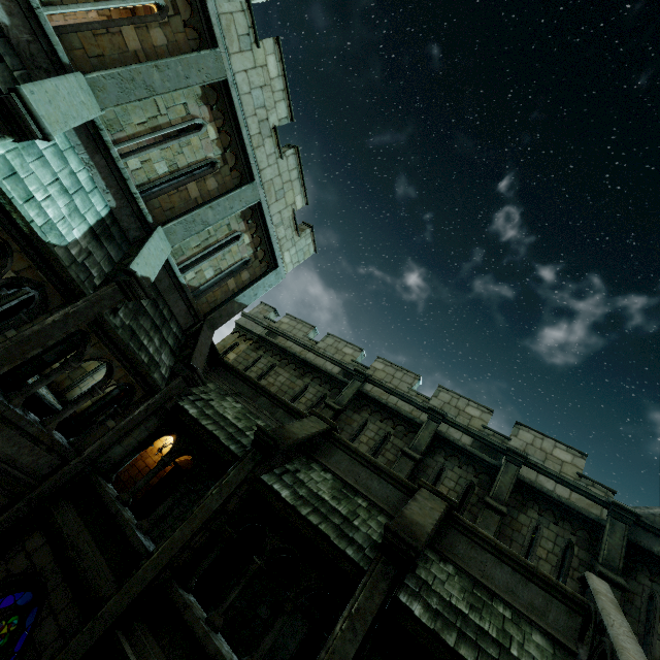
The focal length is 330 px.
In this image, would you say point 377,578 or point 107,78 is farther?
point 107,78

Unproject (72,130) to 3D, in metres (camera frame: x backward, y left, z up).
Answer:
(-6.77, 5.28, 4.09)

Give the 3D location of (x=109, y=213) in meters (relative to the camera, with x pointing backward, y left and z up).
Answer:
(-7.62, 5.09, 2.68)

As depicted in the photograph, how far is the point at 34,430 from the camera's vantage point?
692 centimetres

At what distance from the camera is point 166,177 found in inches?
334

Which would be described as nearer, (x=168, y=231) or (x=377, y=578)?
(x=377, y=578)

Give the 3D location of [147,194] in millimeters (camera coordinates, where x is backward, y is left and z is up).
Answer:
(-8414, 4641, 3458)

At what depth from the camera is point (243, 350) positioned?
17.1 metres

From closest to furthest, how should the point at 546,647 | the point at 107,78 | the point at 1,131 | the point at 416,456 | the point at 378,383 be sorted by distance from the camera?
the point at 1,131 < the point at 546,647 < the point at 107,78 < the point at 416,456 < the point at 378,383

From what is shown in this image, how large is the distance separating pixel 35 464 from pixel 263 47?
38.9 ft

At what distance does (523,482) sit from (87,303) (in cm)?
1311

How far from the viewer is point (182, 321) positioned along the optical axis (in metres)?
10.3

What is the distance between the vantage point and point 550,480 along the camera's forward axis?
10617mm

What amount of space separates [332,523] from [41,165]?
885cm

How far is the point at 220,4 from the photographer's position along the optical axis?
7.89m

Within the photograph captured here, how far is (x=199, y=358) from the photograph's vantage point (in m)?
9.88

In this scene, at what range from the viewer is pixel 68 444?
7898 millimetres

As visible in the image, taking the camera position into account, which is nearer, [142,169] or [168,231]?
[142,169]

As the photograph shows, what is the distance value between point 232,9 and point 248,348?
1275cm

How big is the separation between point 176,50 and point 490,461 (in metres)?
14.7

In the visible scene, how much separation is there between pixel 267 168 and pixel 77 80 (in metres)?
5.13

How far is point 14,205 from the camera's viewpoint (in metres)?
5.50

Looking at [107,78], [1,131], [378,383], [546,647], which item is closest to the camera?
[1,131]
